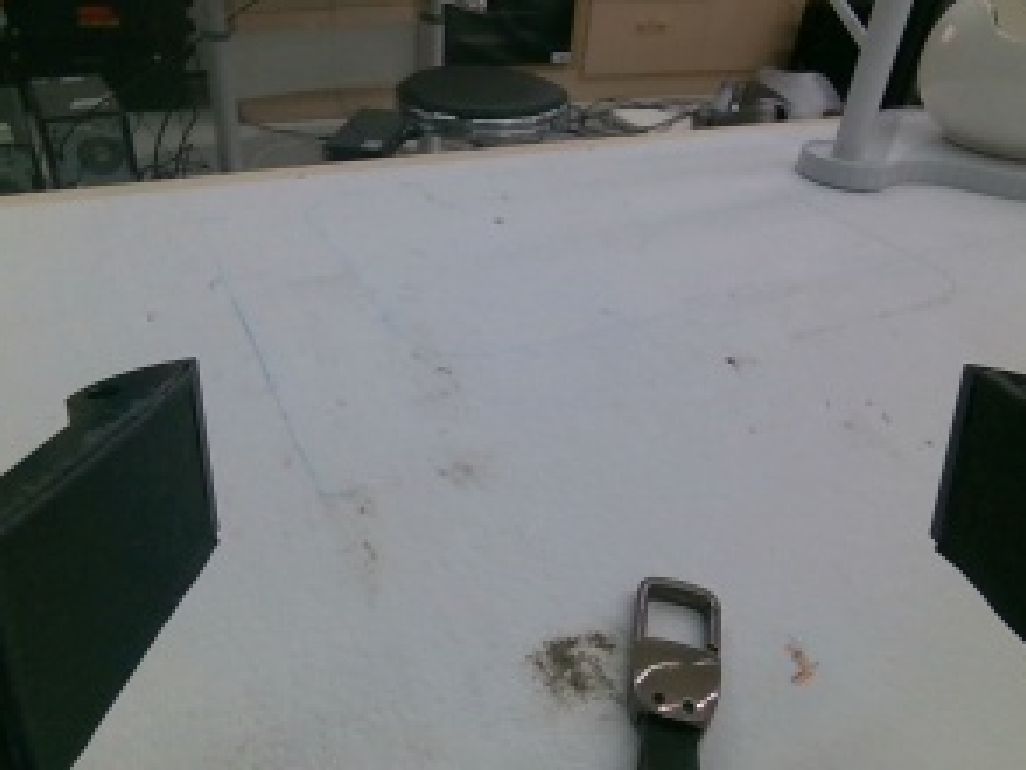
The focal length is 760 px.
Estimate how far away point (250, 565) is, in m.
0.200
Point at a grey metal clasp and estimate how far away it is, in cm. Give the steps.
Pixel: (674, 670)
Edge pixels: (635, 654), (719, 654)
Size in pixels = 719 − 635 = 84 px
Physical size ≈ 2.0 cm
Depth = focal length × physical size ÷ size in pixels = 760 × 2.0 ÷ 84 = 18.1 cm
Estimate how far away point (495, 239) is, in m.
0.383
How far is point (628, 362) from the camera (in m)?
0.296
